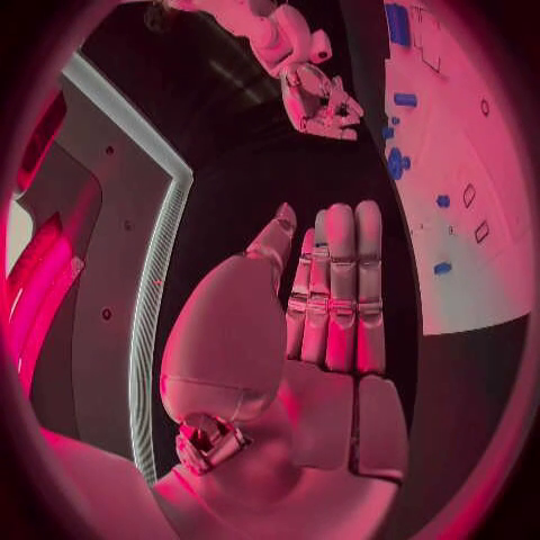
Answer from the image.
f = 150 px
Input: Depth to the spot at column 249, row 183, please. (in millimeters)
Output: About 861 millimeters
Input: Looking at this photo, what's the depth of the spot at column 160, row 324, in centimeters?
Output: About 112.8 centimeters
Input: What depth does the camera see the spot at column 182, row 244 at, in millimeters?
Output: About 1131 millimeters
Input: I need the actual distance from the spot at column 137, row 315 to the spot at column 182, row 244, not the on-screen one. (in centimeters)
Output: About 64.5 centimeters
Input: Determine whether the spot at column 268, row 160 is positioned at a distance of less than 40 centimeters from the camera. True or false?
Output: False
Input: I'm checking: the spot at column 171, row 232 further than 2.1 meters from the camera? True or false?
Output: False
